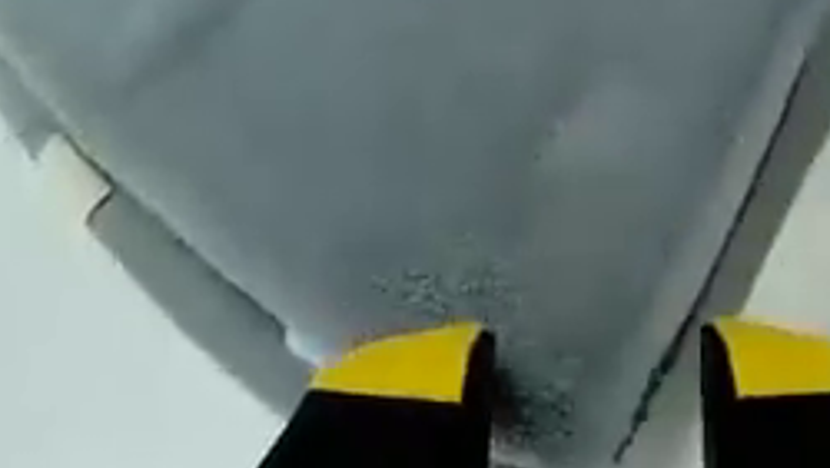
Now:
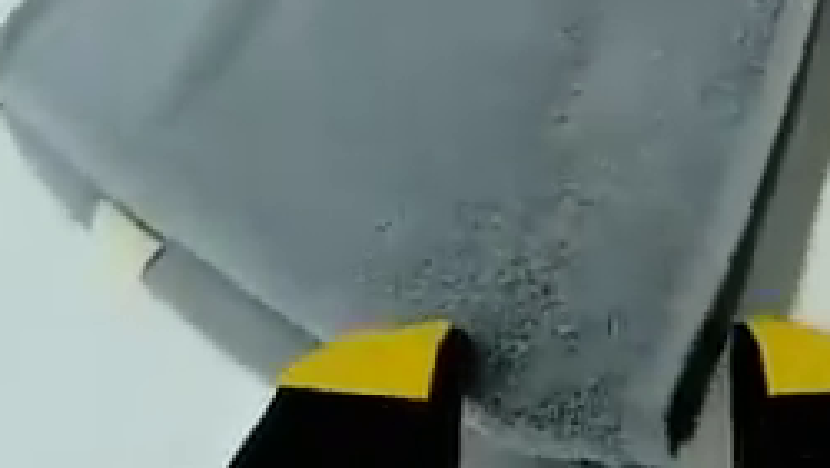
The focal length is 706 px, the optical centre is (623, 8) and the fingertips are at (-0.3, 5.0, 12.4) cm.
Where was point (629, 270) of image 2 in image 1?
[593, 302]
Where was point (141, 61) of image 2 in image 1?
out of view
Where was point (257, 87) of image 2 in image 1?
[240, 62]
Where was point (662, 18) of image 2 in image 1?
[649, 74]
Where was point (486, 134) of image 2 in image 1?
[470, 156]
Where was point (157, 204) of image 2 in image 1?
[121, 156]
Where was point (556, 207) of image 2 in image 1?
[527, 236]
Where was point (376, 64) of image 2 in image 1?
[367, 61]
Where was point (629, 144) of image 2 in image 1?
[603, 189]
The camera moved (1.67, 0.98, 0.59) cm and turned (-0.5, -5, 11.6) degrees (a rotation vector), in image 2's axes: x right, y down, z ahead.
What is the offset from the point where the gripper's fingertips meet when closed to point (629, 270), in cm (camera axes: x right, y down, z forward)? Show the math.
Same point in image 1: (593, 302)
Lens distortion: large, but it mostly cancels out here
With the camera's turn undone = (593, 302) rotated by (0.5, 5, -11.6) degrees = (713, 290)
Parallax in x = 713 − 629 = 84 px
Pixels from centre = 713 − 623 = 90 px
Depth = (focal length × move right − pixels from centre × move ahead) / parallax = (706 × 1.67 − 90 × 0.59) / 84 = (1179.02 − 53.1) / 84 = 1125.92 / 84 = 13.4 cm
Right of the camera ≈ 0.1 cm
Down from the camera ≈ 5.3 cm
From the fingertips = (right, down, depth) − fingertips = (0.1, 5.3, 13.4) − (-0.3, 5.0, 12.4) = (0.4, 0.3, 1.0) cm
Is that point where the fingertips would close? maybe
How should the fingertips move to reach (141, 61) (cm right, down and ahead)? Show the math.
Same point in image 1: out of view, so can't triangulate
Depth ≈ 20.3 cm
Right of the camera ≈ -16.8 cm
Down from the camera ≈ 1.8 cm
From the fingertips = (right, down, depth) − fingertips = (-16.8, 1.8, 20.3) − (-0.3, 5.0, 12.4) = (-16.5, -3.2, 7.9) cm
Is that point where the fingertips would close? no
